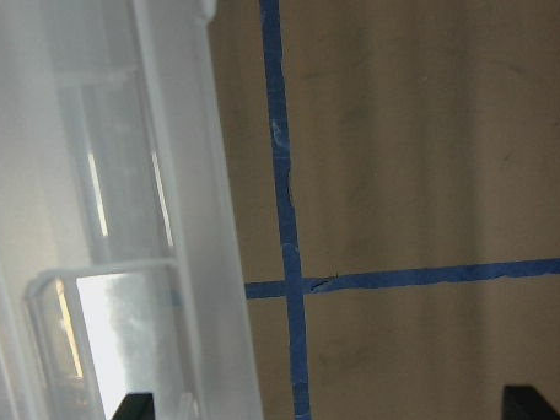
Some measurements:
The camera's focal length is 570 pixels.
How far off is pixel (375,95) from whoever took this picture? 305 mm
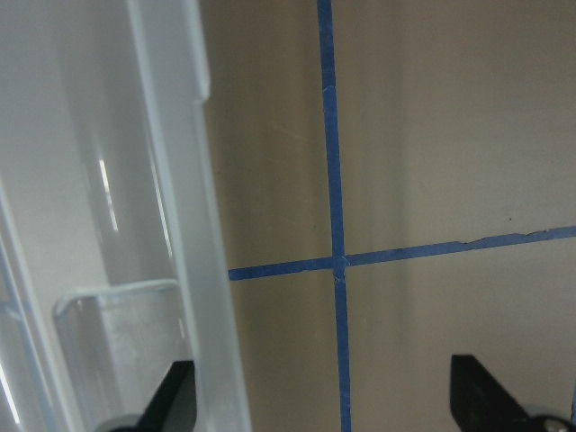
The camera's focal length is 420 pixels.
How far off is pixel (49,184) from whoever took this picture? 293 mm
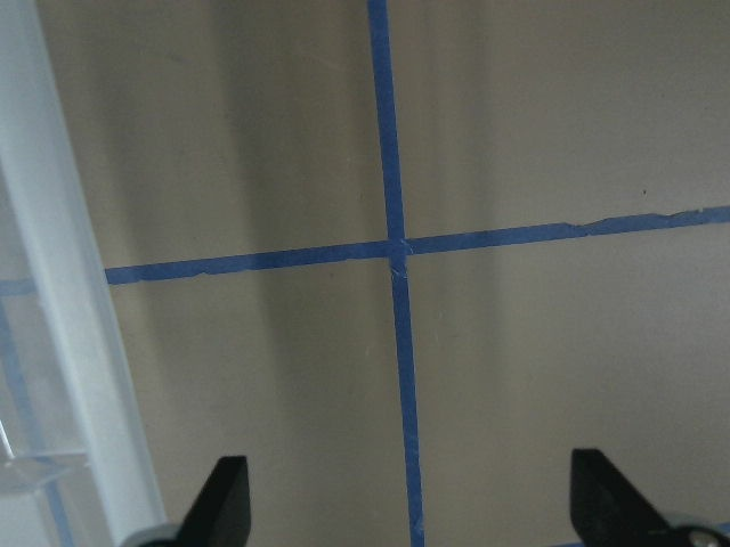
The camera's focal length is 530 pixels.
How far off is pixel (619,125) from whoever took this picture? 301 mm
